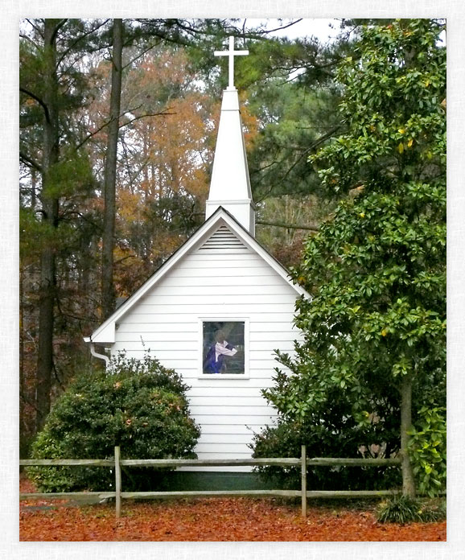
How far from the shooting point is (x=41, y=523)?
9.20 m

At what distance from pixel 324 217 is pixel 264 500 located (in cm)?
831

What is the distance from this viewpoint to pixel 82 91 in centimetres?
1577

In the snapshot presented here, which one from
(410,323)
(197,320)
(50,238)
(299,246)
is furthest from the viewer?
(299,246)

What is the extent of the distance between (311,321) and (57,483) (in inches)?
179

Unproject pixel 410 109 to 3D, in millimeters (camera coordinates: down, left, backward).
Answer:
(-1971, -2055, -9039)

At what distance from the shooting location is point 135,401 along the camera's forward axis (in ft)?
33.0

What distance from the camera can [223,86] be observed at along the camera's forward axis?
607 inches

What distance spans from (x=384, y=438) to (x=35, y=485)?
511 cm

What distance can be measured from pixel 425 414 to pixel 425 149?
120 inches

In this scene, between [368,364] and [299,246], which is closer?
[368,364]

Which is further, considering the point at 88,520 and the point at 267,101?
the point at 267,101

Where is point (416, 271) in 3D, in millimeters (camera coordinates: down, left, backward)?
(-96, -2096, -8938)

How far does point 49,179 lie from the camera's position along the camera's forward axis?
1425 cm

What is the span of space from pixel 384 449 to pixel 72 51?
978 cm

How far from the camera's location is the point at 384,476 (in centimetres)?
974

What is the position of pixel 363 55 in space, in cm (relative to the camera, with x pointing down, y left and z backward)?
(-260, -152, -910)

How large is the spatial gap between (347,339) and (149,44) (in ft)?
31.2

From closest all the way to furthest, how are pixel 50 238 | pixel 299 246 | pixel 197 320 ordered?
pixel 197 320 → pixel 50 238 → pixel 299 246

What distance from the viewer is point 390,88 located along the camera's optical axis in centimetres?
891

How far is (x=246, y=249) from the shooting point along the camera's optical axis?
1078cm

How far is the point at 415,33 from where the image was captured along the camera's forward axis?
8898 mm
